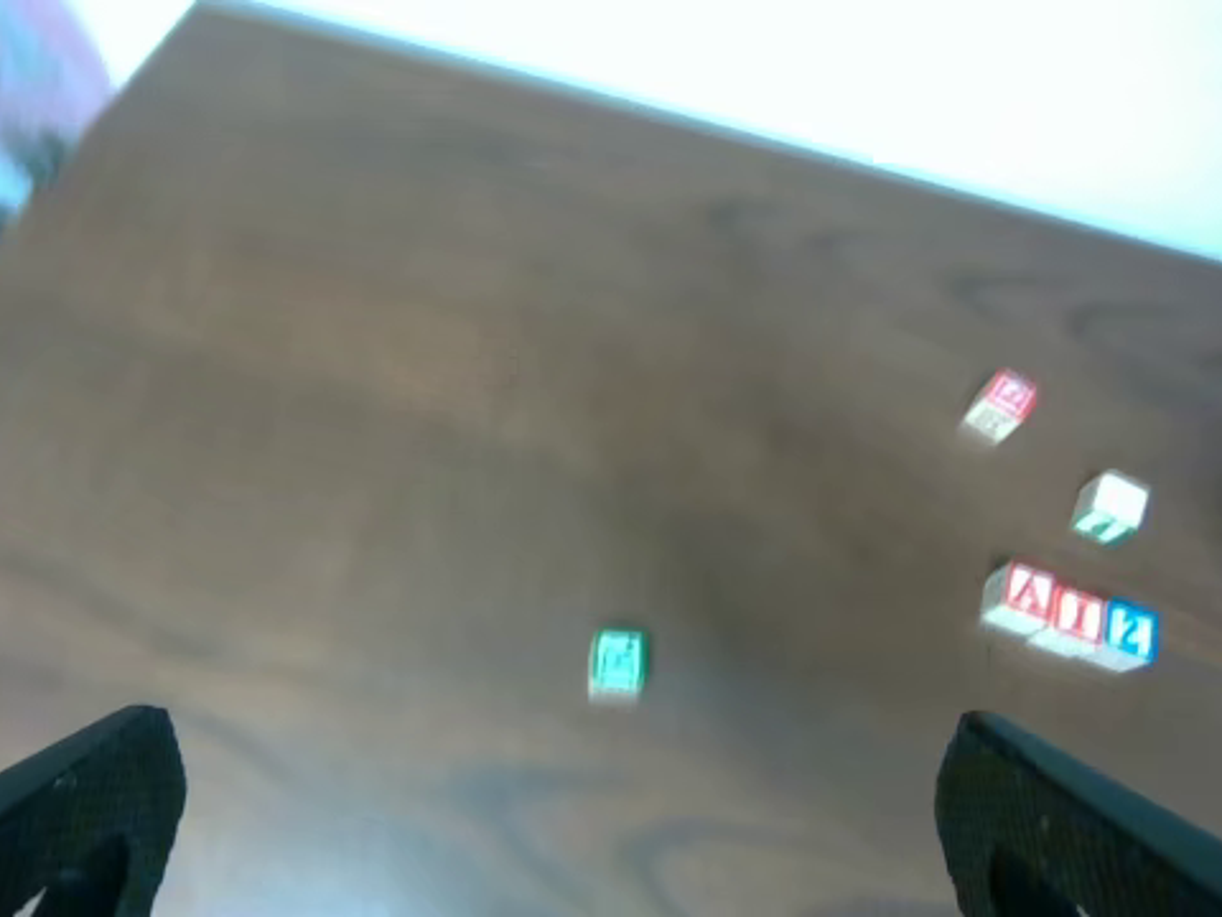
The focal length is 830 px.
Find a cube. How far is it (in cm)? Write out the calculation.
Location: (1111, 508)
Opposite edges: (1095, 539), (1125, 477)
Size in pixels = sqrt((1125 - 1095)^2 + (539 - 477)^2) = 69 px
Real size ≈ 4.4 cm
Depth = focal length * real size / size in pixels = 830 * 4.4 / 69 = 52.9 cm
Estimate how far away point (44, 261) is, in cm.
62.5
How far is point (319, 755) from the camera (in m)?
0.47
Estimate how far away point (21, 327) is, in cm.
59.8
